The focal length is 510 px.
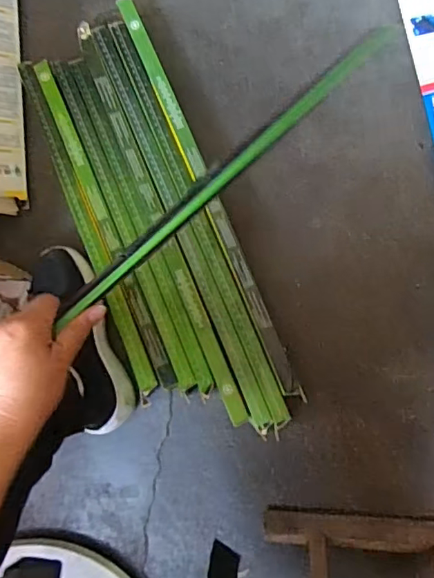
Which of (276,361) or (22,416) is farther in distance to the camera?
(276,361)

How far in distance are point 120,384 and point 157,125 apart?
0.339m

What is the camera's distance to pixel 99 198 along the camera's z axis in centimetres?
65.3

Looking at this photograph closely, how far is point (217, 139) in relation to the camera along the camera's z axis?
26.61 inches

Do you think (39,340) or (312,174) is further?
(312,174)

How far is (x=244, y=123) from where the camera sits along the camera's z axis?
26.65 inches

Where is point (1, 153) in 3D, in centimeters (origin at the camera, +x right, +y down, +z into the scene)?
(-29.2, -18.6, 68.7)

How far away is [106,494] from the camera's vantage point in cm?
70.9

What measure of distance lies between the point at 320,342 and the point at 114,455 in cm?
30.8

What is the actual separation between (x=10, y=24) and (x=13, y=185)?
0.233 meters

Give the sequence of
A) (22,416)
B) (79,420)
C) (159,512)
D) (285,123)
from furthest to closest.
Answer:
(159,512)
(79,420)
(285,123)
(22,416)

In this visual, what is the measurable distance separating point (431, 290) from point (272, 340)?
0.213m

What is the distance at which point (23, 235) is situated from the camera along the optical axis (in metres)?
0.714

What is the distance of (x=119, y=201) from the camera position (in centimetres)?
65.2

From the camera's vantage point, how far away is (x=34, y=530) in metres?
0.724

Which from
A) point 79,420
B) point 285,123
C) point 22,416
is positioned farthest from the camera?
point 79,420

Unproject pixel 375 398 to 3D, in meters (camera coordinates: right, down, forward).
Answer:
(0.207, 0.139, 0.670)

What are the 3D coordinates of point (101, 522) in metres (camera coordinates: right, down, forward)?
(-0.146, 0.296, 0.713)

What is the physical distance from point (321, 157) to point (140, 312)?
309mm

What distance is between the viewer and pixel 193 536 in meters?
0.704

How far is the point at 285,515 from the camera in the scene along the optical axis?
666mm

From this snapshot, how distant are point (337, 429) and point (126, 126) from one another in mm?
482
